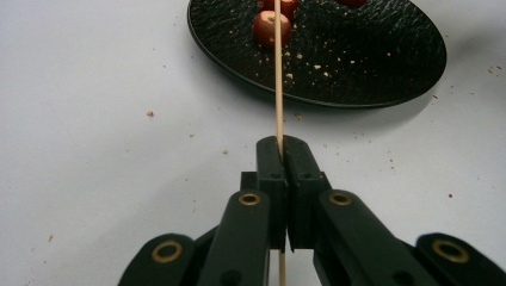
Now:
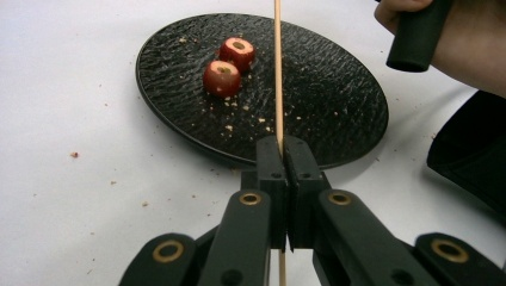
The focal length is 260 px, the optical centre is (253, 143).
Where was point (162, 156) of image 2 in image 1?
[229, 109]
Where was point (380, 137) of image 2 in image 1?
[441, 72]
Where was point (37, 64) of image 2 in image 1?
[91, 35]
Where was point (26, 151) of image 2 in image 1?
[108, 114]
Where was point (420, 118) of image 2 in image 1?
[474, 53]
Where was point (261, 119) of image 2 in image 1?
[317, 66]
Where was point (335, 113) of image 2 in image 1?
[388, 54]
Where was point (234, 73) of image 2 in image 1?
[285, 21]
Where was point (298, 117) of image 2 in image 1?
[352, 61]
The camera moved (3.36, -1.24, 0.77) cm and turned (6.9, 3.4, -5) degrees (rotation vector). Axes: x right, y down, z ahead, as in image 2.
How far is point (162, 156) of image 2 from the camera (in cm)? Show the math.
In image 1: (229, 109)
Lens distortion: small
With the camera's turn undone = (229, 109) rotated by (-6.9, -3.4, 5) degrees = (215, 138)
Parallax in x = 215 − 162 = 53 px
Pixels from centre = 215 − 253 = -38 px
Depth = (focal length × move right − pixels from centre × move ahead) ÷ parallax = (260 × 3.36 − (-38) × 0.77) ÷ 53 = (873.6 − (-29.26)) ÷ 53 = 902.86 ÷ 53 = 17.0 cm
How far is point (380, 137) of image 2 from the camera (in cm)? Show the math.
In image 1: (441, 72)
Lens distortion: small
With the camera's turn undone = (441, 72) rotated by (-6.9, -3.4, 5) degrees = (419, 122)
Parallax in x = 419 − 380 = 39 px
Pixels from centre = 419 − 253 = 166 px
Depth = (focal length × move right − pixels from centre × move ahead) ÷ parallax = (260 × 3.36 − 166 × 0.77) ÷ 39 = (873.6 − 127.82) ÷ 39 = 745.78 ÷ 39 = 19.1 cm
